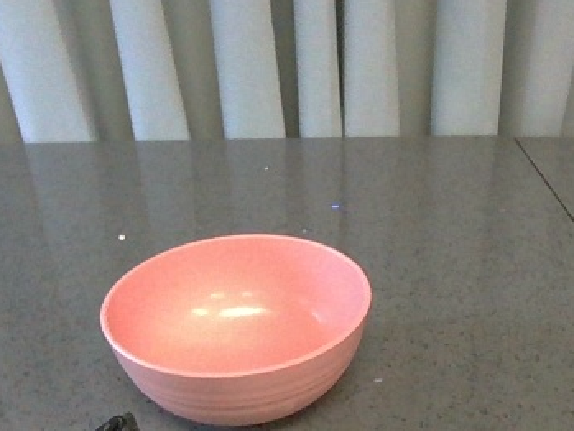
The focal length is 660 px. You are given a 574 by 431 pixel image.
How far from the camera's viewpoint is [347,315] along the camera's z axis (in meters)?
0.364

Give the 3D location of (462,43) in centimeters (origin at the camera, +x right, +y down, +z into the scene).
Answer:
(19.3, -18.6, 72.3)

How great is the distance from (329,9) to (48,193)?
0.343 m

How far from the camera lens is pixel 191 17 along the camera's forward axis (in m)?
0.740

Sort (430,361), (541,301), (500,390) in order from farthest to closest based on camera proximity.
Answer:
(541,301) → (430,361) → (500,390)

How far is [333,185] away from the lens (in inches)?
25.29

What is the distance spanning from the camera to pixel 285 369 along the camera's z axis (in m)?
0.292

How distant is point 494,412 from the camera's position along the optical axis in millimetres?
332

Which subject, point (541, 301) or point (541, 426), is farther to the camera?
point (541, 301)

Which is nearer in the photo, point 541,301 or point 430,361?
point 430,361

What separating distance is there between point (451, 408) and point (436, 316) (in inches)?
3.64

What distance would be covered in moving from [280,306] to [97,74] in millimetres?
473

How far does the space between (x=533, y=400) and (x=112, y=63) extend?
23.75 inches

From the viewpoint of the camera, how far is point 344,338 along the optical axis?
0.310 m

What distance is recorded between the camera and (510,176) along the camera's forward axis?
64.1 cm

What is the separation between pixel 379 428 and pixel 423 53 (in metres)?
0.526

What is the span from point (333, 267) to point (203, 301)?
0.291 ft

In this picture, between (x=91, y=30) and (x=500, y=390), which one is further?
(x=91, y=30)

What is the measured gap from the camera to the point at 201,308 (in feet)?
1.341

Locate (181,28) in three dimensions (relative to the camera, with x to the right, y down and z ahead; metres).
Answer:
(-0.113, -0.201, 0.744)

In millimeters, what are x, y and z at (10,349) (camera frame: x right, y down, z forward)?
(-171, 84, 413)

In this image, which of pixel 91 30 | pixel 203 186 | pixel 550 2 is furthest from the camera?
pixel 91 30

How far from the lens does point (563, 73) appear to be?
730mm
